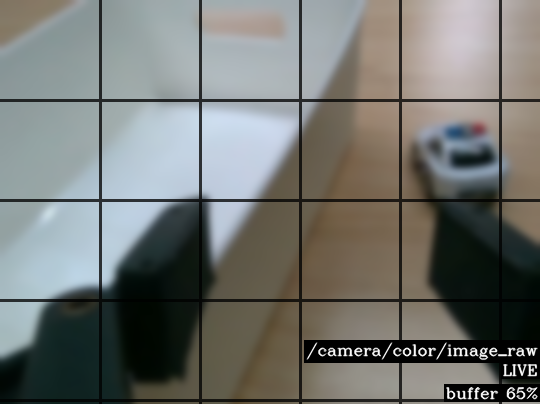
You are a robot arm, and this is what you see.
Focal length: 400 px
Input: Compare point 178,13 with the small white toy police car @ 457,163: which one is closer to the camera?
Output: the small white toy police car @ 457,163
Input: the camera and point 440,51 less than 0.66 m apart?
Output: yep
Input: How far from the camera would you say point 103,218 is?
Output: about 0.267 m
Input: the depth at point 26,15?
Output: about 0.572 m
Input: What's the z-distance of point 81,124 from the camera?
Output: about 0.293 m
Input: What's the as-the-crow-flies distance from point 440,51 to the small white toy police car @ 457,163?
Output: about 0.171 m
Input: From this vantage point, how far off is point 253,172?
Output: about 0.274 m
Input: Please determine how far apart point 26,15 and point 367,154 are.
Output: about 0.560 m
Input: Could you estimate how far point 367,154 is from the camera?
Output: about 0.265 m
